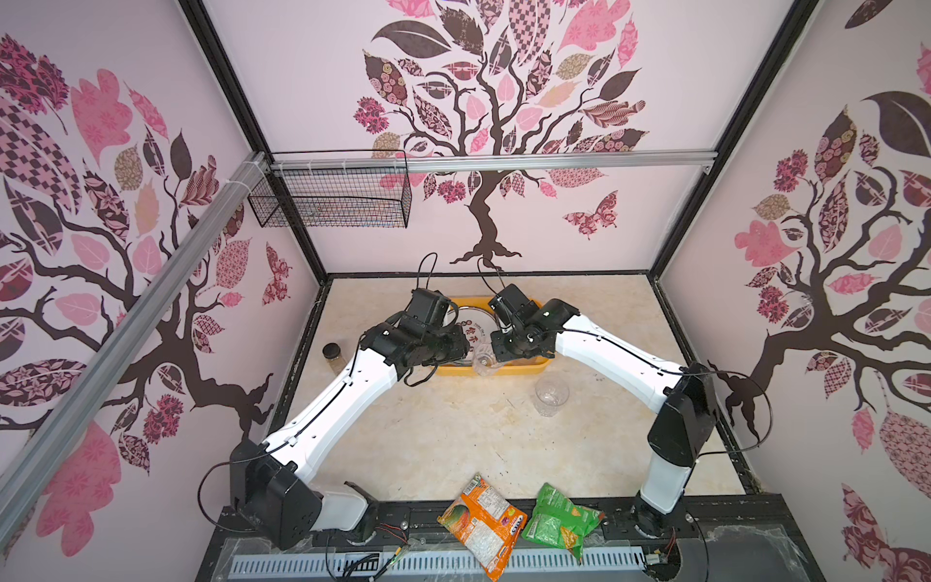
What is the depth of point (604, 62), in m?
0.78
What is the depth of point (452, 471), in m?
0.84
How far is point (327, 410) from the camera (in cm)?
45.3
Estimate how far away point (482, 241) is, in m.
1.19
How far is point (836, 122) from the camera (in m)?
0.65
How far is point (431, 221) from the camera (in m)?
1.13
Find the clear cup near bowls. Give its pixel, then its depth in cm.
(550, 395), 94.4 cm
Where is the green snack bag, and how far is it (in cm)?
(556, 521), 71.3 cm
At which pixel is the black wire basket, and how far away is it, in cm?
(371, 189), 96.3 cm
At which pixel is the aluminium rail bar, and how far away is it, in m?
(105, 370), 0.508 m
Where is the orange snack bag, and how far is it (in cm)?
(488, 525), 73.0 cm
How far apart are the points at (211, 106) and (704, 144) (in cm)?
120.5
